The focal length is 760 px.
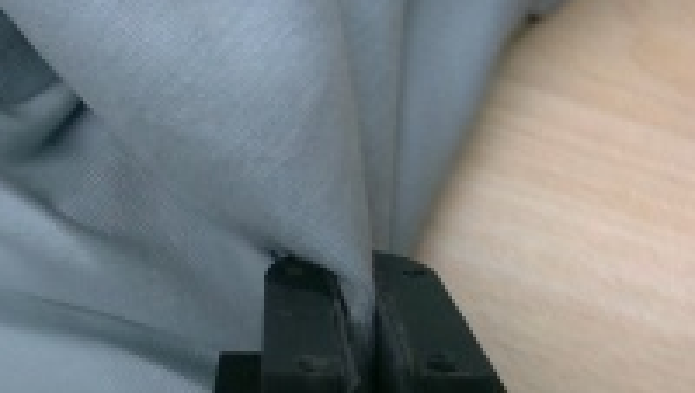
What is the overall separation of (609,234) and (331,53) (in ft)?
0.208

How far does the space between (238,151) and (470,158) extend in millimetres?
55

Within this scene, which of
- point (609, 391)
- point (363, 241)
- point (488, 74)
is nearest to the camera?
point (363, 241)

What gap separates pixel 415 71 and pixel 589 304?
50mm

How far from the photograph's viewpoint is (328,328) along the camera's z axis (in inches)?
3.29

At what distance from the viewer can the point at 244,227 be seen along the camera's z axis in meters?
0.106

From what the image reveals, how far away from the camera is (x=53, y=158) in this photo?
0.144 metres

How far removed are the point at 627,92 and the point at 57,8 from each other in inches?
4.08

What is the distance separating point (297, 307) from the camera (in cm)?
8.8

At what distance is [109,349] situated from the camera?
11.0 centimetres

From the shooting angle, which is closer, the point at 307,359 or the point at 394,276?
the point at 307,359

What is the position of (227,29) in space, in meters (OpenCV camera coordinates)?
(-0.015, -0.021, 0.097)

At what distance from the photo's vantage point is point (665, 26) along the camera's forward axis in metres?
0.157

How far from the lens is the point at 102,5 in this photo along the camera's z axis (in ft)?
0.323

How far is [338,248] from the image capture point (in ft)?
0.319

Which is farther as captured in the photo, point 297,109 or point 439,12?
point 439,12

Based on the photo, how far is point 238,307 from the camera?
109 millimetres

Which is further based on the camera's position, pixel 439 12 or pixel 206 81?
pixel 439 12

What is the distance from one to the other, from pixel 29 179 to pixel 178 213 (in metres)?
0.042

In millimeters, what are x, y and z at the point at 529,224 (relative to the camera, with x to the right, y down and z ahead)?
(32, 5, 136)

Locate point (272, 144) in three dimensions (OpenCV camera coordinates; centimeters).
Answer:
(-1.0, -0.6, 9.6)

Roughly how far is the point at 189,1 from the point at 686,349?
3.62 inches

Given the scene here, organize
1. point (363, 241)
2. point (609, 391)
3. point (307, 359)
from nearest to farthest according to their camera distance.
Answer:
point (307, 359)
point (363, 241)
point (609, 391)
